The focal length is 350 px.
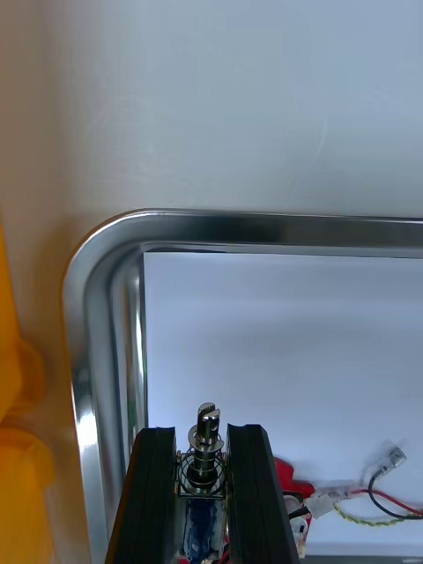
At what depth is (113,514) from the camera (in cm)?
18.2

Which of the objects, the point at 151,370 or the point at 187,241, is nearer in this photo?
the point at 187,241

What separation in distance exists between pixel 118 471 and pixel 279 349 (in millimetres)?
108

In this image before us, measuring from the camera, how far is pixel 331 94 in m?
0.142

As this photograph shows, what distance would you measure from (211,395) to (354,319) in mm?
84

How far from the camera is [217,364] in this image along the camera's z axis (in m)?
0.179

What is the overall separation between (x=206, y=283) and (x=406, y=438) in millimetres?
151

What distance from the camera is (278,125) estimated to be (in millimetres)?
145

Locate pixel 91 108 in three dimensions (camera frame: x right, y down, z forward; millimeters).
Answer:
(-46, -68, 142)

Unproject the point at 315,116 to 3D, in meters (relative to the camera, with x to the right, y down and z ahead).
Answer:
(0.047, -0.066, 0.145)

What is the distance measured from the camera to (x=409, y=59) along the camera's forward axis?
0.455 feet

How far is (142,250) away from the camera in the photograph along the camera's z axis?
0.155 metres

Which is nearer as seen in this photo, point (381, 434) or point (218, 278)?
point (218, 278)

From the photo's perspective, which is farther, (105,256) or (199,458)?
(105,256)

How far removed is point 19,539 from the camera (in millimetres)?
183

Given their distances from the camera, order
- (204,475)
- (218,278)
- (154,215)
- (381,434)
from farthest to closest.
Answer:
(381,434) > (218,278) > (154,215) > (204,475)

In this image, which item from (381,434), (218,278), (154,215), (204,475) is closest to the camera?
(204,475)

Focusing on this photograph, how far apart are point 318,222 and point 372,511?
203 mm

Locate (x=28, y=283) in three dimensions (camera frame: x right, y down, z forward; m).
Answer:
(-0.084, 0.005, 0.165)

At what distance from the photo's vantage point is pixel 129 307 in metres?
0.166

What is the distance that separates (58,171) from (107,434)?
0.125 metres

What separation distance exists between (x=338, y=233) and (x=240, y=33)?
0.287ft

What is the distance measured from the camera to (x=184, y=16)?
0.132 meters
